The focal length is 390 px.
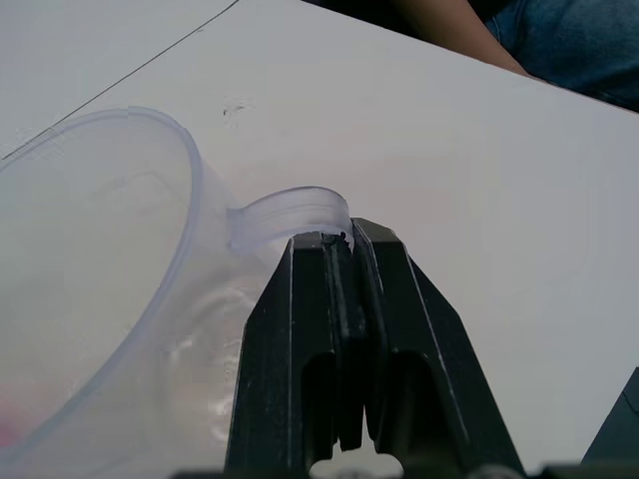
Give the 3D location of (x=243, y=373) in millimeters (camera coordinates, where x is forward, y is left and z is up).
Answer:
(59, 12, -21)

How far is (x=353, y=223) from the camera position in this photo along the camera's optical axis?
0.276 feet

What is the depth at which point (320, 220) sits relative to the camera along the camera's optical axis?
8.5 cm

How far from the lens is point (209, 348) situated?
0.147 meters

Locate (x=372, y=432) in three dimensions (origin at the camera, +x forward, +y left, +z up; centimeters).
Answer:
(6.7, -0.9, -3.4)

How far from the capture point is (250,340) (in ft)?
0.205

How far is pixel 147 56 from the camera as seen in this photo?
32.9cm

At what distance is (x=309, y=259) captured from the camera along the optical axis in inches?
2.78

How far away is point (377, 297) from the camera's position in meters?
0.063

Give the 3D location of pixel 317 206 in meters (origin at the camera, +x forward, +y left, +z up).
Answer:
(0.088, 0.001, 0.007)

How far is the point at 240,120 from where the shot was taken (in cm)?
26.5

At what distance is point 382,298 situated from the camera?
6.3cm

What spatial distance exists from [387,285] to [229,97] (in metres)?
0.255
